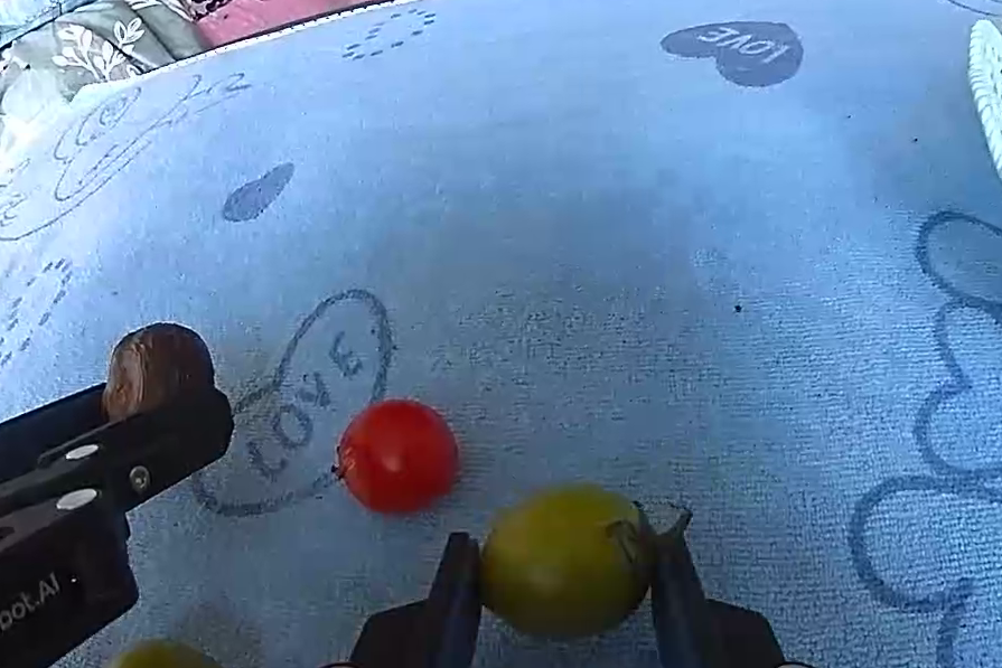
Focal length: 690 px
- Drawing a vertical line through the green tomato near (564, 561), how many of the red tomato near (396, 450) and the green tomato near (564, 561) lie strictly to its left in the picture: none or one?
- one
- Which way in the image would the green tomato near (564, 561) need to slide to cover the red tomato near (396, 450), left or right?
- left
